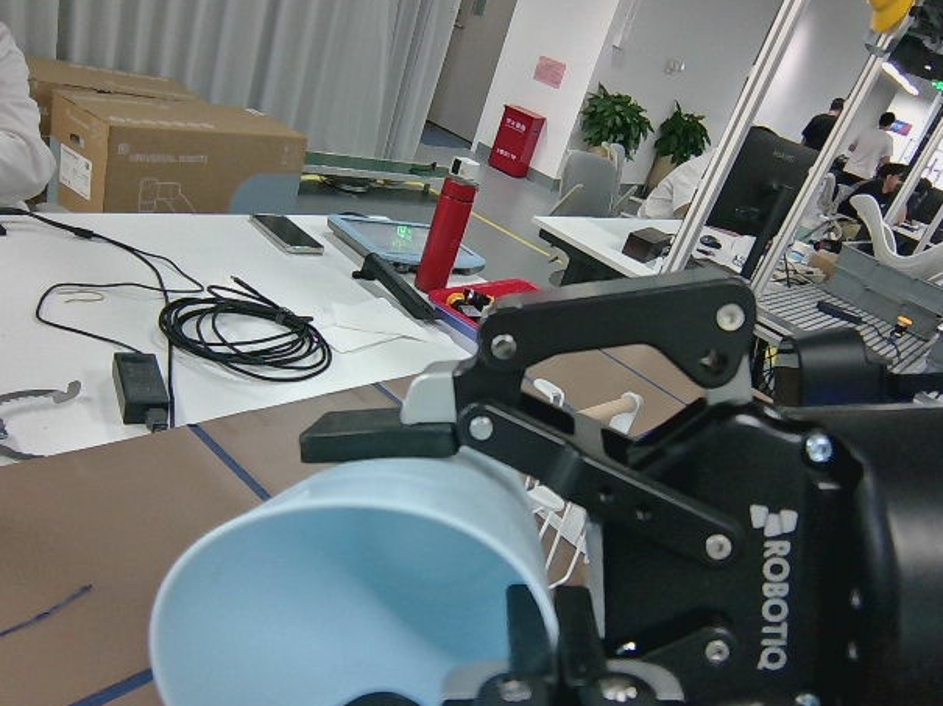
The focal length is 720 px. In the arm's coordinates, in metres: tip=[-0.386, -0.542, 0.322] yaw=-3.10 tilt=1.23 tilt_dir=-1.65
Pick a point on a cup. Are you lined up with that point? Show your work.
Cup: at (362, 582)
Going straight down, the gripper lands: below the picture
Error right in the picture ≈ -0.043 m
Error up in the picture ≈ 0.035 m
Picture right, in the arm's axes = (cos(yaw), sin(yaw)) = (cos(-3.10), sin(-3.10)) = (-0.999, -0.042)
Picture up, in the arm's axes = (-sin(yaw), cos(yaw)) = (0.042, -0.999)
Move = error right * picture right + error up * picture up = -0.043 * (-0.999, -0.042) + 0.035 * (0.042, -0.999) = (0.044, -0.033) m
Target = tip + move = (-0.386, -0.542) + (0.044, -0.033) = (-0.342, -0.575) m
Distance to move = sqrt(0.044^2 + (-0.033)^2) = 0.055 m
Lined up (within 0.02 m)? 0.055 >= 0.02, so no
